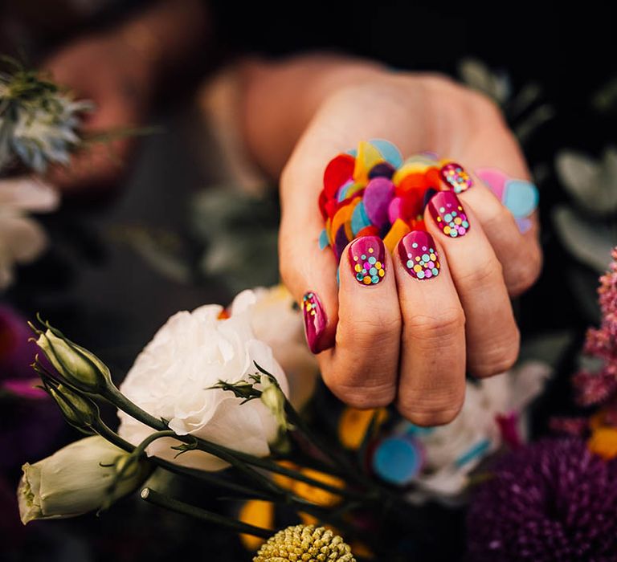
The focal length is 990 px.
Measure the width of the blue confetti piece @ (398,460) from the image.
Something like 1.5 cm.

How wide is the white rose @ (191,383) from the gripper's point of view?
About 4.2 cm.

What's the camera depth reading for the purple confetti piece @ (378,200)?
Maybe 27.3 cm.

How far would I have to move to get from the green stem @ (224,451) to the blue confetti piece @ (398,460) in a straight line?
They're about 7.6 cm apart.

